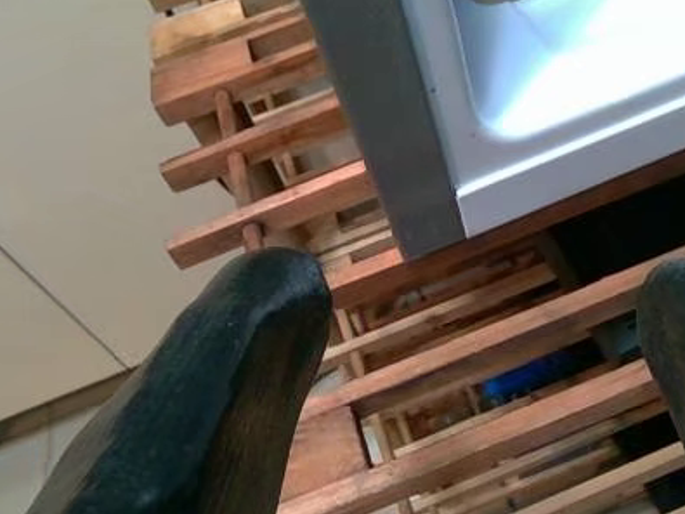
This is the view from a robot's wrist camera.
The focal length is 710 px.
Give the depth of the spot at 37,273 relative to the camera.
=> about 0.808 m
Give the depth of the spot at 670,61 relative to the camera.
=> about 0.212 m
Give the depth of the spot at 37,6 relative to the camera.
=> about 0.578 m
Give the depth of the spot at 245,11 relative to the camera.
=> about 0.375 m
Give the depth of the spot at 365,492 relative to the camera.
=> about 0.198 m
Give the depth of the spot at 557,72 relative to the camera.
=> about 0.224 m
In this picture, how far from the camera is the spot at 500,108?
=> about 0.220 m
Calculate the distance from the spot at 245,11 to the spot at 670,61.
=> about 0.237 m
